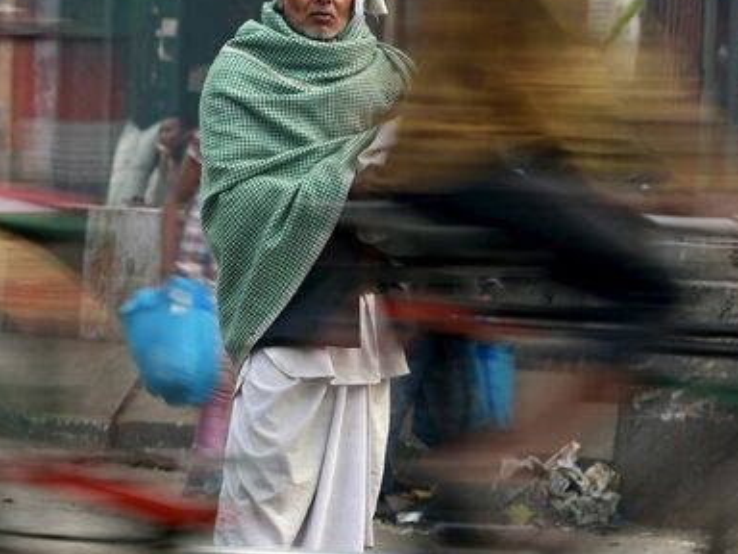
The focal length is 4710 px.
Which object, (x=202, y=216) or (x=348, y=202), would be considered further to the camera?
(x=202, y=216)

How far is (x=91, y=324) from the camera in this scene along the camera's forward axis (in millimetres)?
6747

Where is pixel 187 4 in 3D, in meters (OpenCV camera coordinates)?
(-0.91, -1.36, 23.45)

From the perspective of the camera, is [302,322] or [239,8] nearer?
[302,322]

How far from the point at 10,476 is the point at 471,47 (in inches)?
34.2

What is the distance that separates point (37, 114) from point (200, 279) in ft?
15.4

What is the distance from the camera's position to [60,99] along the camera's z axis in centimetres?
847

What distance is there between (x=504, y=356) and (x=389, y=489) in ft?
22.1

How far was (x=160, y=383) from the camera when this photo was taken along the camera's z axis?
9.51 metres

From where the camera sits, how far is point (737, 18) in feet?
79.9

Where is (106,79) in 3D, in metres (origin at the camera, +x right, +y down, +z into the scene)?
(-0.82, -0.61, 14.63)

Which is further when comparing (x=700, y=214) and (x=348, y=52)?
(x=348, y=52)

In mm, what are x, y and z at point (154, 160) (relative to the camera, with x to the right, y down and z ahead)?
(-1021, -554, 22426)

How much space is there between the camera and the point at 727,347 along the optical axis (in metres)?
6.38

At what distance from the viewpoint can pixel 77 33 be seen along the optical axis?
6.56 meters

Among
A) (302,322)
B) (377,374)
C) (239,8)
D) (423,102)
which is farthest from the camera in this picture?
(239,8)

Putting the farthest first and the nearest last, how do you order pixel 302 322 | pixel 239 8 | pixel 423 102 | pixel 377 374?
pixel 239 8
pixel 377 374
pixel 302 322
pixel 423 102

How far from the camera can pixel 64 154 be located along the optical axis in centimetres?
962

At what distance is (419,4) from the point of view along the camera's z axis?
5.91 metres

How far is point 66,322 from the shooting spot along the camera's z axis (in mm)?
6268

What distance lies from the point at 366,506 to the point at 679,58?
9.91ft

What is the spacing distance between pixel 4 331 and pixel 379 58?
7.68ft

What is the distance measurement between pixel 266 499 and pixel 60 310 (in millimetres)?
2764
